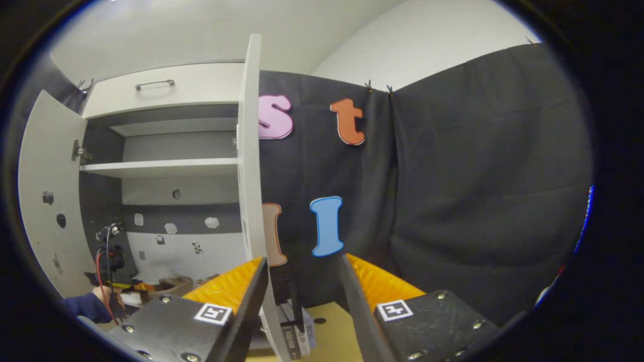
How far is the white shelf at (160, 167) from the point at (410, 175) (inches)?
Approximately 39.3 in.

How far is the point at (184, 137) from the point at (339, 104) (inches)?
Approximately 30.3 in.

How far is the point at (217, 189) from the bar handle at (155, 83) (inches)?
Approximately 18.5 in.

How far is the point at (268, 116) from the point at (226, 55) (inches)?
Approximately 80.9 in.

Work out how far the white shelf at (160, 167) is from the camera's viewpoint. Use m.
Roughly 0.364 m from the viewpoint.

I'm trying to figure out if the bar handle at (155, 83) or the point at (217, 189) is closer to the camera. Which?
The bar handle at (155, 83), I think.

